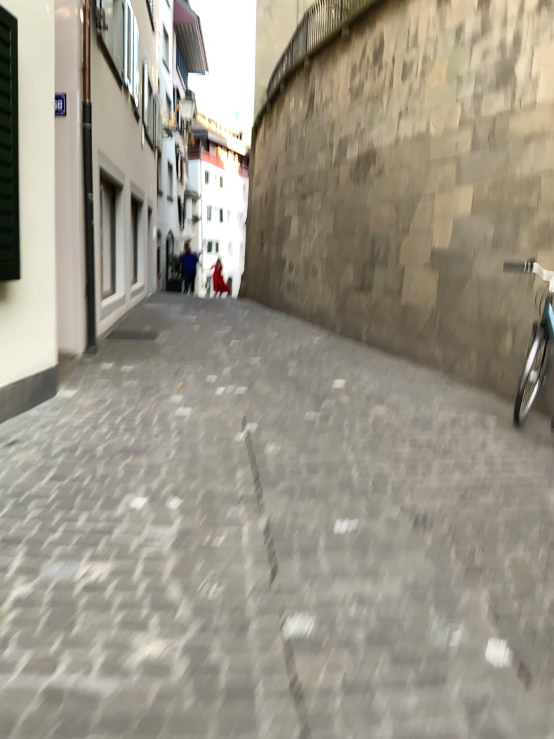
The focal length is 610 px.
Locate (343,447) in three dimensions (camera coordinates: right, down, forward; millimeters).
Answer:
(429, 546, 3902)

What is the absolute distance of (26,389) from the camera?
4.22 meters

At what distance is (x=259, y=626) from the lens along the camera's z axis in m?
2.06

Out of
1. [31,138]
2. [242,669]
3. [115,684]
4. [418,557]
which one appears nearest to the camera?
[115,684]

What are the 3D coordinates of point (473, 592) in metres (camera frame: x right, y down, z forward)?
(0.74, 0.86, 2.30)

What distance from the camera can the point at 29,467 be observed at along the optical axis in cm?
325

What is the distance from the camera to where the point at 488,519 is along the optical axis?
2.89 metres

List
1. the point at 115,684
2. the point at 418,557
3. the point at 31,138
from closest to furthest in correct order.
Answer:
1. the point at 115,684
2. the point at 418,557
3. the point at 31,138

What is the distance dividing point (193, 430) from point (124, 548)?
170 cm

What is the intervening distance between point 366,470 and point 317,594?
4.35ft

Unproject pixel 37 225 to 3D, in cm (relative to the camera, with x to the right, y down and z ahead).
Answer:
(-160, -91, 412)

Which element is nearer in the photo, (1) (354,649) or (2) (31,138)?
(1) (354,649)

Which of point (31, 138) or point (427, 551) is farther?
point (31, 138)

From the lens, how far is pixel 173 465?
3502 millimetres

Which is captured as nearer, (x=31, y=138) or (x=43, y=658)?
(x=43, y=658)

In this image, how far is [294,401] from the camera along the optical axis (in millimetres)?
4895

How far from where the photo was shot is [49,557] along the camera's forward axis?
92.8 inches

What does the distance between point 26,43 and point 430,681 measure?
13.4ft

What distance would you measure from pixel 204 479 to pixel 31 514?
93 cm

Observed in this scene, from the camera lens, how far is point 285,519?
9.46 feet

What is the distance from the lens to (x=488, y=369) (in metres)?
4.98

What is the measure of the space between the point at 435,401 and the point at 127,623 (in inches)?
131

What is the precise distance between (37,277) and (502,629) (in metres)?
3.52
